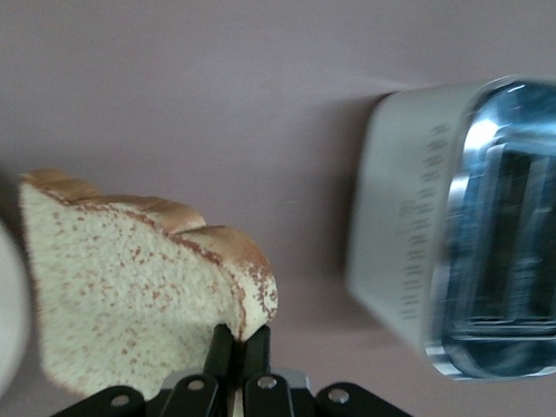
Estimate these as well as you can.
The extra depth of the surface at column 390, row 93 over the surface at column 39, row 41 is 9.9cm.
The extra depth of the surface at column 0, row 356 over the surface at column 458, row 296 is 6.2cm.
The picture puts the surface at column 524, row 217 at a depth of 34.8cm.
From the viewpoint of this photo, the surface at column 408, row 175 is 38.5cm away.
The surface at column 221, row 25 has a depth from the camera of 42.2cm.
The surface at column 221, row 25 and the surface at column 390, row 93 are 20.0cm apart.
